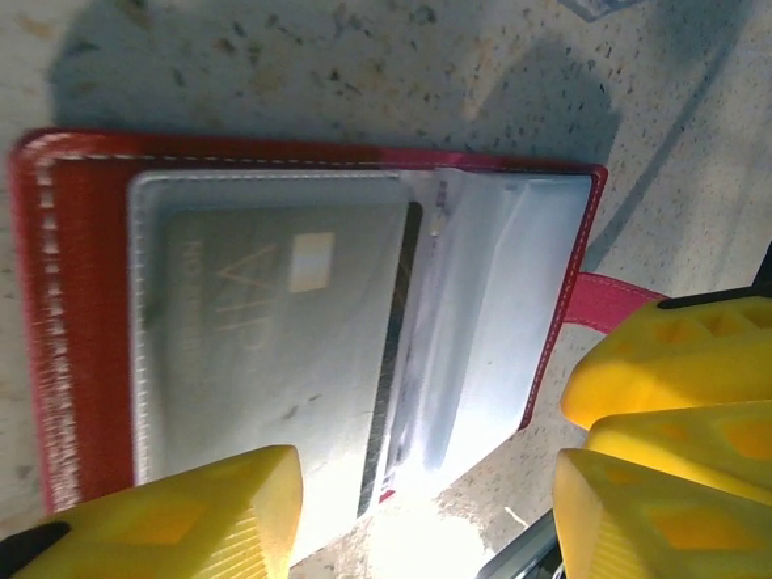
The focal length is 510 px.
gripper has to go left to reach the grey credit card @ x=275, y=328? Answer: yes
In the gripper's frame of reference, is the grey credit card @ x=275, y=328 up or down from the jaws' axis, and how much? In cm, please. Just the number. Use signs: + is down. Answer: -2.5
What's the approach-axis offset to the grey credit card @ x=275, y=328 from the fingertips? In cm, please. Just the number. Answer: 0.9
